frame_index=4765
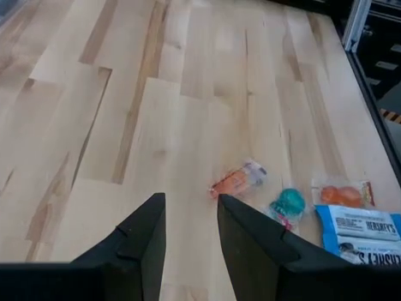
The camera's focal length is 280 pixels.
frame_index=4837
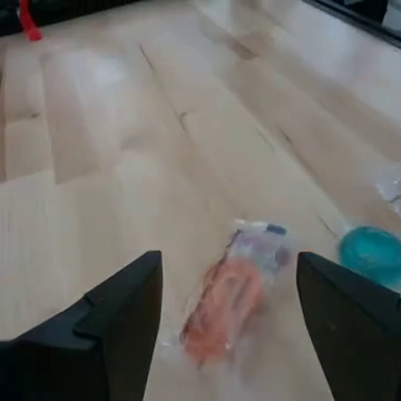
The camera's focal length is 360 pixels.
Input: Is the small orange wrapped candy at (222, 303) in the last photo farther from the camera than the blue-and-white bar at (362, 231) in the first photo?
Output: No
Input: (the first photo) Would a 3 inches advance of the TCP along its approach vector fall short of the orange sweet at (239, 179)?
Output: Yes
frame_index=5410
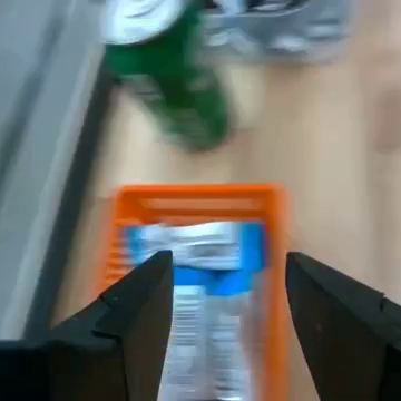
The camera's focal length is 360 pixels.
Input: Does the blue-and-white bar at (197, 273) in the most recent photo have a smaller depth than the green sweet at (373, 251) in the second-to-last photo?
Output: No
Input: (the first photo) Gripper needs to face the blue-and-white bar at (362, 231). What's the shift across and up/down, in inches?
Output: right: 7.1, down: 4.2
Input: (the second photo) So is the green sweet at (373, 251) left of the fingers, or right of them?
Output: right
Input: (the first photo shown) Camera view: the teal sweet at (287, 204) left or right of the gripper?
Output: right
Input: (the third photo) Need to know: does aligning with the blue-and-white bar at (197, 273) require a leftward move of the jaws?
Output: Yes
